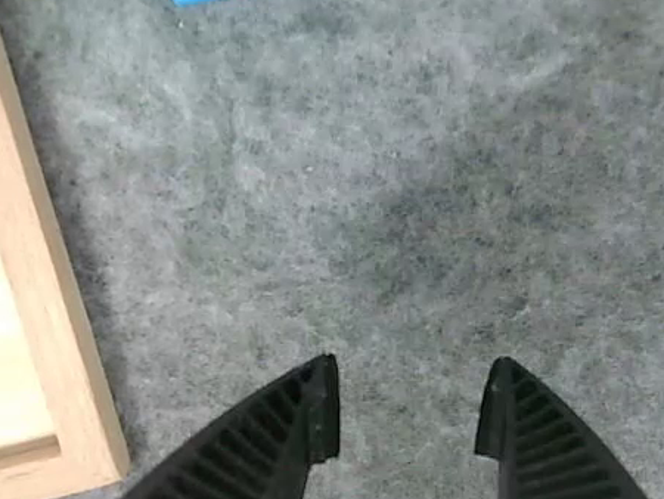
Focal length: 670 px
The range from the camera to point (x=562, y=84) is 14.7 centimetres.
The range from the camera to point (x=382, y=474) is 15.8 centimetres.
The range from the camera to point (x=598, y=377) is 15.5 centimetres.
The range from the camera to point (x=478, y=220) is 15.1 centimetres.
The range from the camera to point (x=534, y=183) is 15.0 centimetres.
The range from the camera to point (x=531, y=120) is 14.8 centimetres.
